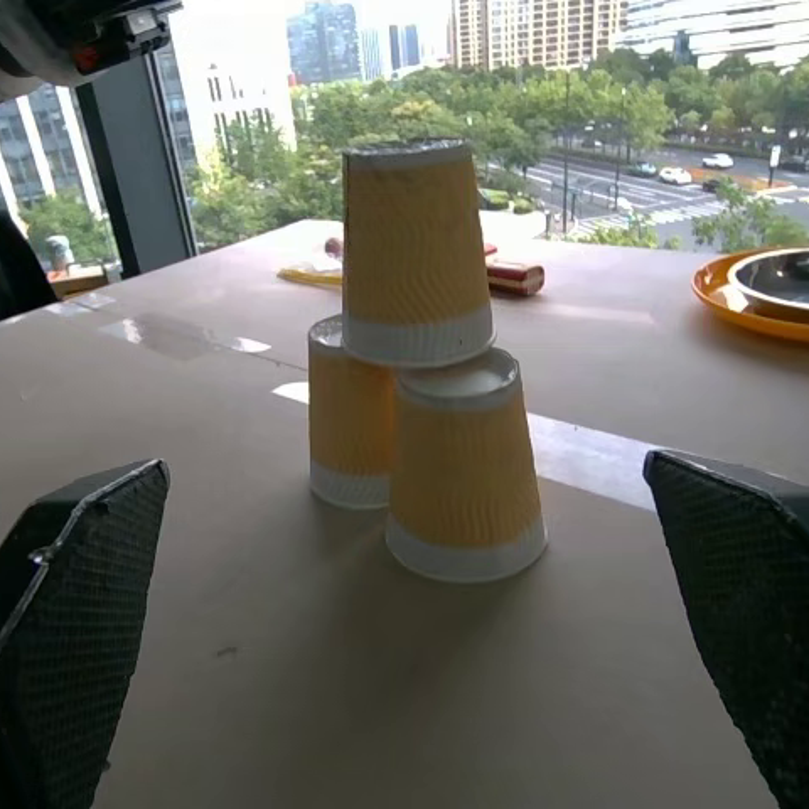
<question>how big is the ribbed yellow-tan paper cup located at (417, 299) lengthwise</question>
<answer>8.3 cm</answer>
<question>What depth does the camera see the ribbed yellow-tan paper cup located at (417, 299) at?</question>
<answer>25.7 cm</answer>
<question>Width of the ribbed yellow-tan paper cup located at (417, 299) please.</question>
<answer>5.3 cm</answer>
